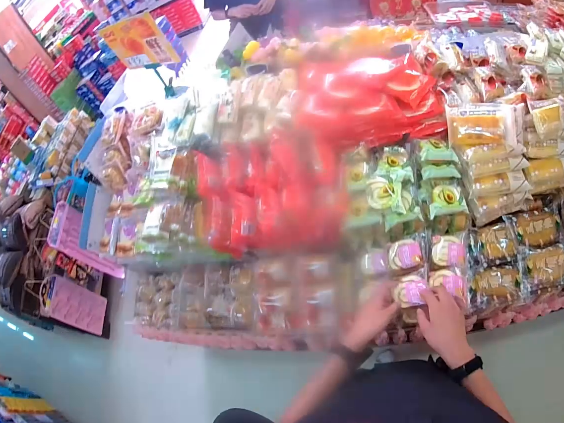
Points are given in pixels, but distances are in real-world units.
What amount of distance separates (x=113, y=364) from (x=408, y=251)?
261.3cm

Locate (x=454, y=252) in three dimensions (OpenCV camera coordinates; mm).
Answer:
(378, 95, 595)

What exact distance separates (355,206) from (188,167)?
0.453 m

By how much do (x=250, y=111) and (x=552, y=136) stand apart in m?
0.792

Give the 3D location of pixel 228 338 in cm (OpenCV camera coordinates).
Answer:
(-16.9, 37.4, 84.5)

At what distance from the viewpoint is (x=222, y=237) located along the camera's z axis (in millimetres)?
757

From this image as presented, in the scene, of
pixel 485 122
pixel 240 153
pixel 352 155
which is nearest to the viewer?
pixel 485 122

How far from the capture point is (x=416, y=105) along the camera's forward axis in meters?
0.655

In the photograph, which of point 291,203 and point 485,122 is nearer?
point 485,122

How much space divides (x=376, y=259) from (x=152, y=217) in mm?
608

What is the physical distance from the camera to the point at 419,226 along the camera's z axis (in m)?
0.680

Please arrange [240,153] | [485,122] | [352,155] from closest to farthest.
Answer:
1. [485,122]
2. [352,155]
3. [240,153]

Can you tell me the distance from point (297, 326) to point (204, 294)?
344 millimetres

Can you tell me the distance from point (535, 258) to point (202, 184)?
2.831 ft

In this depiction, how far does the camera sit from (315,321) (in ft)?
2.570

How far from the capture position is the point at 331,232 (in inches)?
29.10

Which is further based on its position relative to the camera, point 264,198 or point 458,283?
point 264,198

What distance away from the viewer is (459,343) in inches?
16.83

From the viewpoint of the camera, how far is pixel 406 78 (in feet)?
2.179

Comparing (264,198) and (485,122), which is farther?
(264,198)

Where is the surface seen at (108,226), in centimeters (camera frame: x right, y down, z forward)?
(-62.8, 5.4, 96.6)

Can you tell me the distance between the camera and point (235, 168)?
779 mm

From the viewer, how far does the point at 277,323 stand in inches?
32.10
